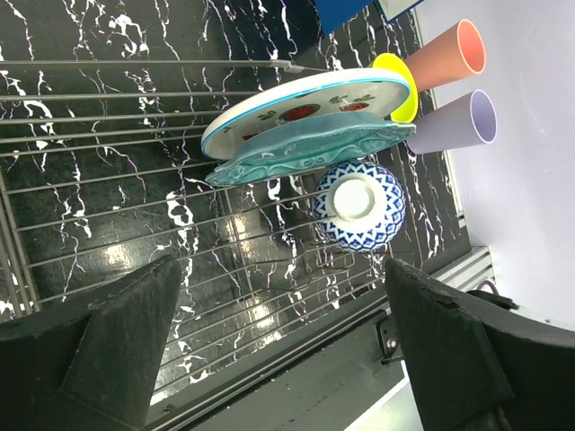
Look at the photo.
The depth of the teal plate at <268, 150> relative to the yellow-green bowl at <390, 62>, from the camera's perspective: closer.
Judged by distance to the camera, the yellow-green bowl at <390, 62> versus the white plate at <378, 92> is farther.
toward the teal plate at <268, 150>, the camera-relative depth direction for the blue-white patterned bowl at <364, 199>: closer
